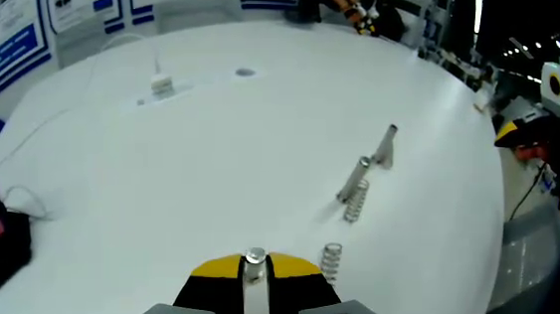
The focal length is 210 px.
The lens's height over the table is 17.4 cm.
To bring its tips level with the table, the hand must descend 5.0 cm.
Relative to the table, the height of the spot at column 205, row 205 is 0.0 cm.
